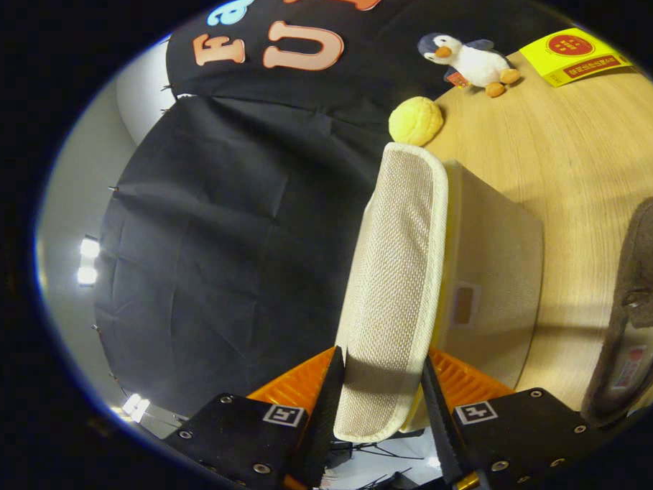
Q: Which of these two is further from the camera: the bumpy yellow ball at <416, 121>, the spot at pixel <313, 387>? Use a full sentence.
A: Of the bumpy yellow ball at <416, 121> and the spot at pixel <313, 387>, the camera is farther from the bumpy yellow ball at <416, 121>.
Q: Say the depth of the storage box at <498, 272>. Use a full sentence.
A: From where the picture was taken, the storage box at <498, 272> is about 16.0 centimetres away.
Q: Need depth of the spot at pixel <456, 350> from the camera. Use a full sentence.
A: The z-distance from the camera to the spot at pixel <456, 350> is 13.8 centimetres.
